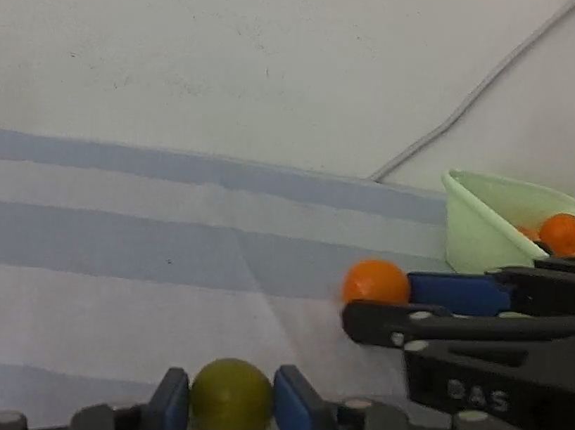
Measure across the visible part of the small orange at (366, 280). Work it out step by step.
True span ≈ 2.9 cm
Edges: (343, 280), (408, 282)
Span in the image = √((408 − 343)² + (282 − 280)²) = 65 px
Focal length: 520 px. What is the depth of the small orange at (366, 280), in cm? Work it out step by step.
Distance = focal length × true span ÷ span in the image = 520 × 2.9 ÷ 65 = 23.2 cm
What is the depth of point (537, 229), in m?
0.360
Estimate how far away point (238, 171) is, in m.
0.375
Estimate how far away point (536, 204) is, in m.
0.356
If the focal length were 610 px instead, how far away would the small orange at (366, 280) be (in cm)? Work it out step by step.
Distance = focal length × true span ÷ span in the image = 610 × 2.9 ÷ 65 = 27.2 cm
